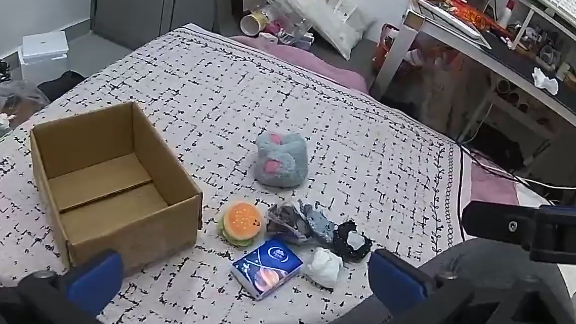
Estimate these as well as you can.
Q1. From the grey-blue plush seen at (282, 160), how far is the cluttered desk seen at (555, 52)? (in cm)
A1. Straight line: 99.2cm.

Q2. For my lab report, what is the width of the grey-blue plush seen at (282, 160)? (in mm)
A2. roughly 79mm

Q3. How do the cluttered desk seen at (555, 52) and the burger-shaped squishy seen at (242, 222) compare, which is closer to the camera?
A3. Closer: the burger-shaped squishy

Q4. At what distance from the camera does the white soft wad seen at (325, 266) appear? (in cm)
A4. That's 43.6cm.

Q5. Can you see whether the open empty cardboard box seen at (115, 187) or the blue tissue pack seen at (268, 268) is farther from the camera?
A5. Probably the open empty cardboard box.

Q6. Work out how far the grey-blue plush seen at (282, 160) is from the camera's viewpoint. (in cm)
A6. I'd say 51.8cm.

